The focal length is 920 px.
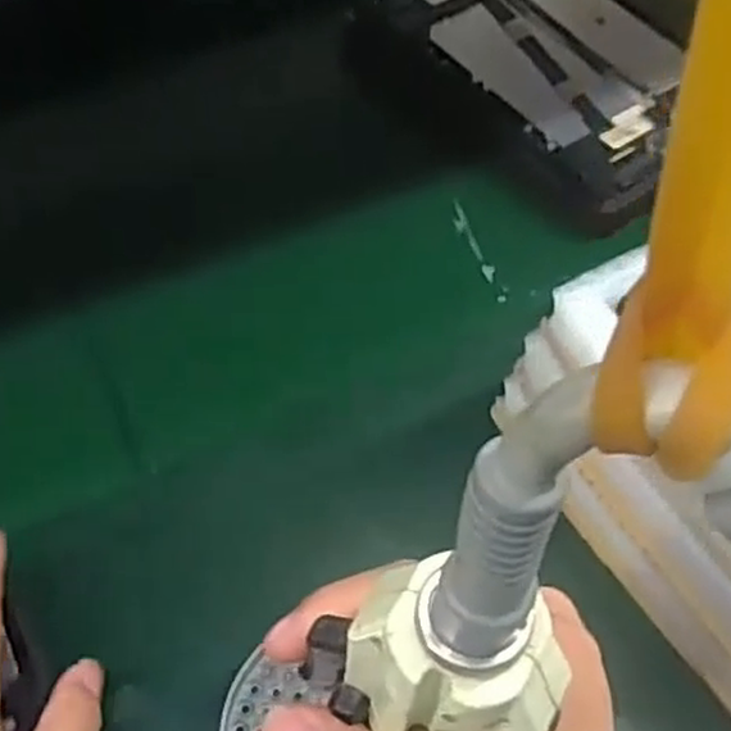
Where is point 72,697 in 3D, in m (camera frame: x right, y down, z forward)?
(-0.115, 0.131, 0.344)

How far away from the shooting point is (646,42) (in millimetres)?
616

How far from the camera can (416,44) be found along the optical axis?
604mm

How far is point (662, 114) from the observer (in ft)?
1.900

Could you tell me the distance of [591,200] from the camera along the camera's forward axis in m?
0.543

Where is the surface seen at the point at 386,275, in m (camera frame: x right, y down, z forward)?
(0.012, -0.050, 0.552)

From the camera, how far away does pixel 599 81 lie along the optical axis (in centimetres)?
59.9

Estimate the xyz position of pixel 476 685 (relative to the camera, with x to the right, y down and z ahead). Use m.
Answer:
(0.019, 0.057, 0.158)

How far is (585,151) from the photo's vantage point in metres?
0.561

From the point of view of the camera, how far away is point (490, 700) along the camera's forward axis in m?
0.159

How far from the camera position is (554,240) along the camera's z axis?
1.773ft

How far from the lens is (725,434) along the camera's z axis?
0.088 m
